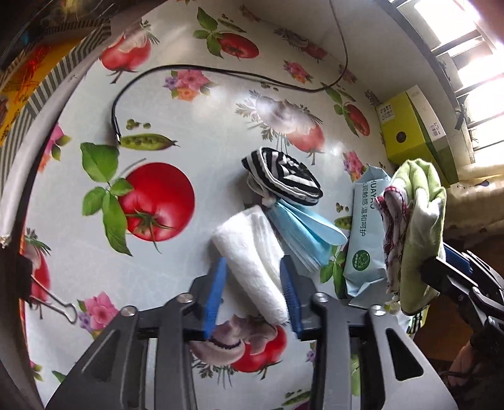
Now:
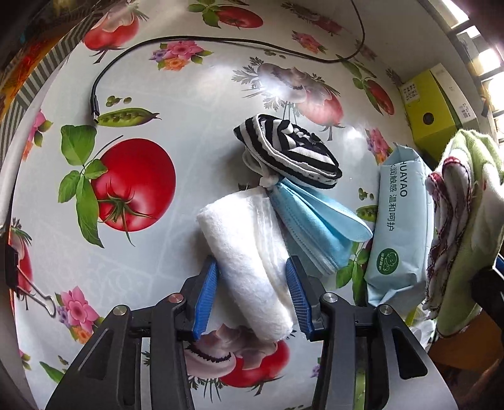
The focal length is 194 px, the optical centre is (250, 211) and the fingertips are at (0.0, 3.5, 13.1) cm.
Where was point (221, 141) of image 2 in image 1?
[230, 167]
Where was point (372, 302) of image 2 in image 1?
[351, 294]
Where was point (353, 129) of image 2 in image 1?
[332, 153]
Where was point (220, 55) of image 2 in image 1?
[225, 87]
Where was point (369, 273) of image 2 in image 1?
[347, 270]
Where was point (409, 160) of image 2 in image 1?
[379, 178]
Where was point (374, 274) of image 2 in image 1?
[351, 271]
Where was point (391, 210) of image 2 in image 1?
[363, 220]
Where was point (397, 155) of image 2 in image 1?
[369, 174]
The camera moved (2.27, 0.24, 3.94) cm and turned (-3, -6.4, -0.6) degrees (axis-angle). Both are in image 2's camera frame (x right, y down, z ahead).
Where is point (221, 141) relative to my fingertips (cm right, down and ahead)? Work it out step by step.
Match in image 1: (230, 167)
Lens distortion: small
With the camera's turn undone = (230, 167) rotated by (3, 6.4, 0.6) degrees = (252, 156)
Disparity in x = 252 - 221 = 31 px
Pixels from centre = 252 - 250 = 2 px
Depth = (focal length · move right - pixels from centre · move ahead) / disparity = (194 · 2.27 - 2 · 3.94) / 31 = (440.38 - 7.88) / 31 = 432.5 / 31 = 14.0 cm
Right of the camera ≈ -2.2 cm
Down from the camera ≈ -5.3 cm
From the fingertips = (right, down, depth) - fingertips = (-2.2, -5.3, 14.0) - (0.0, 3.5, 13.1) = (-2.2, -8.8, 0.9) cm
Between the fingers? no
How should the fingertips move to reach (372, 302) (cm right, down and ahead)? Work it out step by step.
Match in image 1: (351, 294)
Lens distortion: too large to triangulate
Estimated depth ≈ 13.9 cm
Right of the camera ≈ 11.3 cm
Down from the camera ≈ 8.5 cm
From the fingertips = (right, down, depth) - fingertips = (11.3, 8.5, 13.9) - (0.0, 3.5, 13.1) = (11.3, 5.0, 0.8) cm
Between the fingers? no
